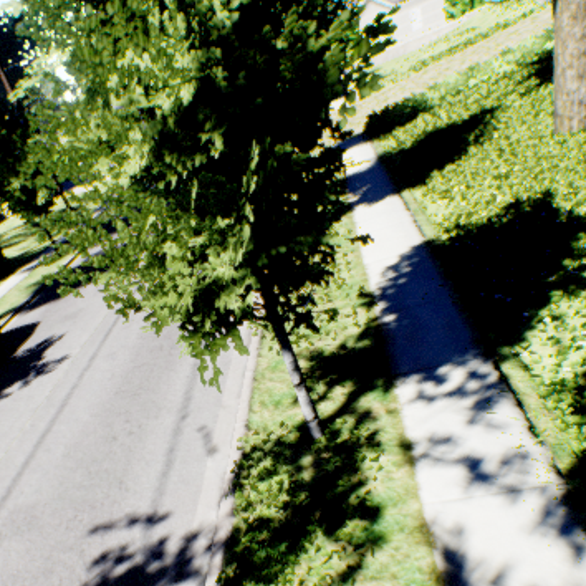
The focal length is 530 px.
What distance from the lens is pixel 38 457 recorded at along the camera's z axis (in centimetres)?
776

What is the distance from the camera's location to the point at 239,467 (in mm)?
6084

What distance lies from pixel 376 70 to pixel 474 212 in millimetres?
37505

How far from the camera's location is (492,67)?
21.6 meters

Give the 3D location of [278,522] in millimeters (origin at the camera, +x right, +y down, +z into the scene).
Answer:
(-141, 2311, 5081)

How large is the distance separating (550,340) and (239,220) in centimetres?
438

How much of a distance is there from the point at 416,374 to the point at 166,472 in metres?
3.45

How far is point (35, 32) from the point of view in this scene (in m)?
4.31

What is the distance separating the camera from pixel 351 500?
5205 mm

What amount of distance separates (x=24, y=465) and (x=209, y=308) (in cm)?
521

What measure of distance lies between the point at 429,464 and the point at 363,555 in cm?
128

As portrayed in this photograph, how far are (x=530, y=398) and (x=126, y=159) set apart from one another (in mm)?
4703

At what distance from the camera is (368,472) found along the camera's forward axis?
217 inches

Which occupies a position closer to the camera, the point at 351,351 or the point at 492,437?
the point at 492,437

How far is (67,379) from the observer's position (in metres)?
10.2

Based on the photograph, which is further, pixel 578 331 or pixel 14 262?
pixel 14 262

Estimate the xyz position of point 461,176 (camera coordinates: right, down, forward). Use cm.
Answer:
(374, -255, 1366)

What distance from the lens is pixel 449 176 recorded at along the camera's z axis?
45.3 ft

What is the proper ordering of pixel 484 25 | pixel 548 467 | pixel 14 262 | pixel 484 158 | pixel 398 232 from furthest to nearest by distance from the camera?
1. pixel 484 25
2. pixel 14 262
3. pixel 484 158
4. pixel 398 232
5. pixel 548 467

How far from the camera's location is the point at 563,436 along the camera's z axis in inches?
211

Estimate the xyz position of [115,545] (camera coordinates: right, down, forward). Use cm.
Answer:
(-205, 293, 555)

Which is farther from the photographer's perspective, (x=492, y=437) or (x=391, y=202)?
(x=391, y=202)

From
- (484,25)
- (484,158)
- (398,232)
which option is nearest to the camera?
(398,232)
